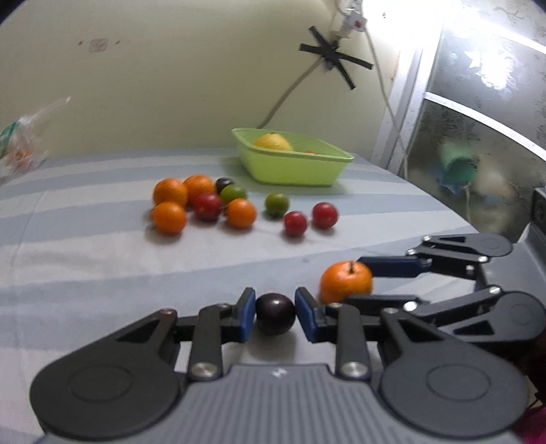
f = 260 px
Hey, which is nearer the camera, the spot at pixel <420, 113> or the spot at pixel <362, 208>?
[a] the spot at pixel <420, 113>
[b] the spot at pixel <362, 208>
b
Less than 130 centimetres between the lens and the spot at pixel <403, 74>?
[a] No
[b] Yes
b
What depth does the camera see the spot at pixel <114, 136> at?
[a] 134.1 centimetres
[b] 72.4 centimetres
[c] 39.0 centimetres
c
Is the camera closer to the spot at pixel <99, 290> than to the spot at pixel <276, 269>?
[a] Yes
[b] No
a
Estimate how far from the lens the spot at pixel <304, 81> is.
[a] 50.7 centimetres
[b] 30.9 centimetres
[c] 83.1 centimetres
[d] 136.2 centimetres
a
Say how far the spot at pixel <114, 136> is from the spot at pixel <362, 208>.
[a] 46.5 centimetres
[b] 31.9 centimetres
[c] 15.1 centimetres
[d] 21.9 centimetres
a
